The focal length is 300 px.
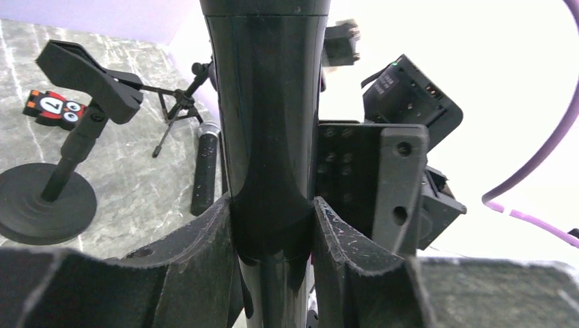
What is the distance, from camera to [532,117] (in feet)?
1.76

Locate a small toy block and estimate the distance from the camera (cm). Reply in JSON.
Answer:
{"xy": [53, 109], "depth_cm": 42.7}

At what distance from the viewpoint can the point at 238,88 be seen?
0.308ft

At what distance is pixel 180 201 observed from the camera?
1.714 feet

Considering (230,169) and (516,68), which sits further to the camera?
(516,68)

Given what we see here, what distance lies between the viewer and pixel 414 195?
147 mm

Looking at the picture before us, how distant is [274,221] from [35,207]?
0.39m

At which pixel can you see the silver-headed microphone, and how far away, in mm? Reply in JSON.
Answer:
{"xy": [204, 171], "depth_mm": 572}

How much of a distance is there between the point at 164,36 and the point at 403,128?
0.78 metres

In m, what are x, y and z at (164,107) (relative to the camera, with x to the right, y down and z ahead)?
(-0.252, -0.118, 0.595)

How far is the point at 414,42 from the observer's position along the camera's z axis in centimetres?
57.7

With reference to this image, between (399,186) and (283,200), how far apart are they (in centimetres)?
6.8

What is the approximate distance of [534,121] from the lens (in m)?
0.54

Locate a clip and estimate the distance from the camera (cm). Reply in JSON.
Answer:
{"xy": [89, 68], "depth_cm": 24.4}

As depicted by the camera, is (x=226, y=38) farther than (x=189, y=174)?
No

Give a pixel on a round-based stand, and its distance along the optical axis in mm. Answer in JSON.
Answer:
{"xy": [44, 205], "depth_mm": 363}

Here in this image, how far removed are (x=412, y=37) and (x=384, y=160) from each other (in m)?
0.53

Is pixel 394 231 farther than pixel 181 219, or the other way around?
pixel 181 219

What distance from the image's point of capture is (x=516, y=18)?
512 mm

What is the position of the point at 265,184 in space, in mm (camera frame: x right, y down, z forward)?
(-9, 7, 108)

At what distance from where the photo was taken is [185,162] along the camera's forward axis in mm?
585
